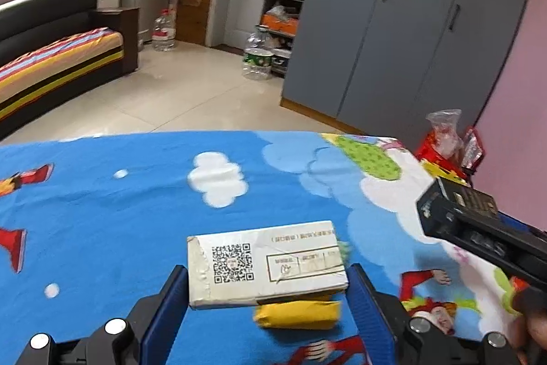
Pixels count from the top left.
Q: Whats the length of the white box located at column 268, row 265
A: 6.4 cm
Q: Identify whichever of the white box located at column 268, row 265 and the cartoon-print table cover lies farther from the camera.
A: the cartoon-print table cover
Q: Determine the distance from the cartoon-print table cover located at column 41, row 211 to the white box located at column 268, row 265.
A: 25.0 cm
